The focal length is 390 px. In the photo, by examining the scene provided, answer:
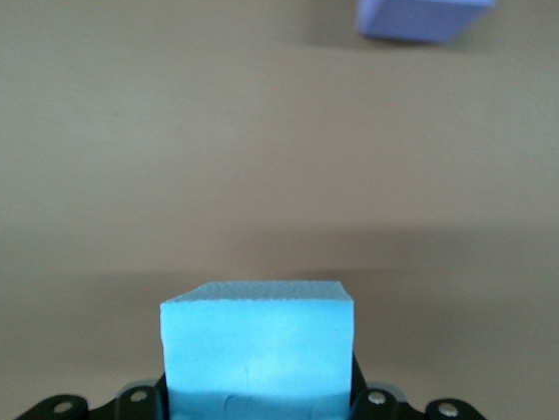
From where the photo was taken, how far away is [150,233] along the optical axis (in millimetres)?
273

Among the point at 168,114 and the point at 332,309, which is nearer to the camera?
the point at 332,309

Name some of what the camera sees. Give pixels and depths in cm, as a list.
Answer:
- purple block (425,4): 21.0 cm
- blue block (259,344): 10.9 cm

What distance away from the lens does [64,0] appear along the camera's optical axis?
26.1cm

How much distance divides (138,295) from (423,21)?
258mm

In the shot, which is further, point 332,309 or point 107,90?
point 107,90

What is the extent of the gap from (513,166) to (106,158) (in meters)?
0.284

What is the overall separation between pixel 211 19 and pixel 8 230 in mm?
200

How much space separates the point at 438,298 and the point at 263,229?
0.449 ft

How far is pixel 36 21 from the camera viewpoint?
0.860 feet

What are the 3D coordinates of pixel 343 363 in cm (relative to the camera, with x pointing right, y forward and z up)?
(1.8, 10.9, -4.4)

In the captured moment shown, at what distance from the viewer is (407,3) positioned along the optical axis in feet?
0.690

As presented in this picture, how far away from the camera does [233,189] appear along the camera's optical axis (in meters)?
0.270

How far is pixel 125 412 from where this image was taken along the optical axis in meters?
0.110

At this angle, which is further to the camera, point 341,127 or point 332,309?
point 341,127

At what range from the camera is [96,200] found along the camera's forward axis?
0.271 m

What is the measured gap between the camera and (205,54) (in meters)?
0.263

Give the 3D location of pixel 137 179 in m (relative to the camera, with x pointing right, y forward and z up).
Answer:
(-0.097, 0.270, 0.020)
